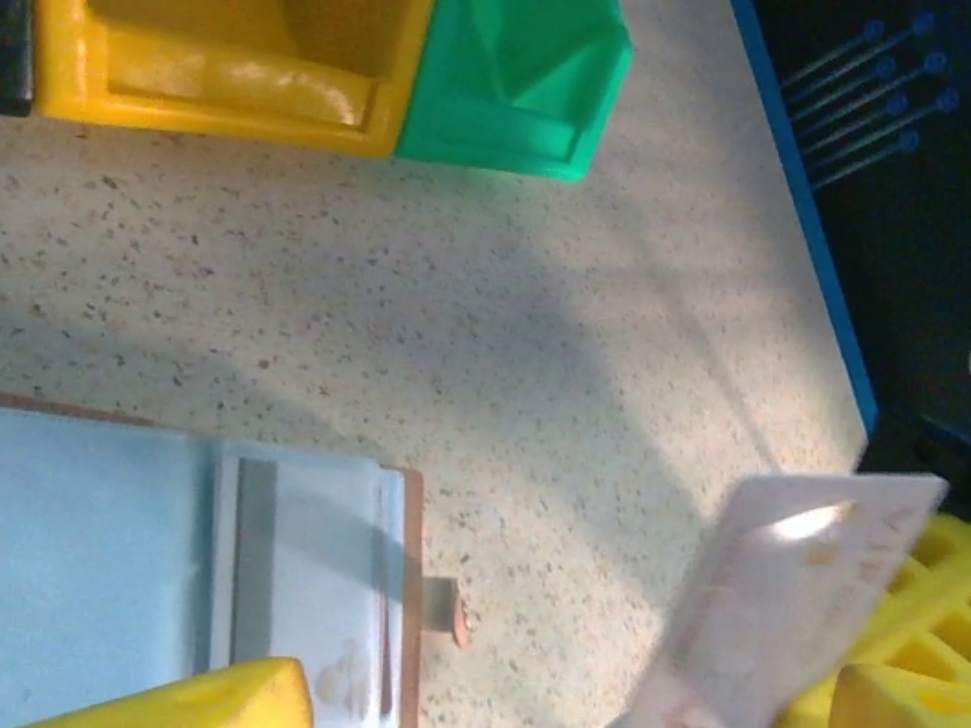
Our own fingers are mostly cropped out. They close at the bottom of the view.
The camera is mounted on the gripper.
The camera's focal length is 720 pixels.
Input: fingers to the white VIP card @ x=801, y=554 how far
Output: It measures 4.1 cm.
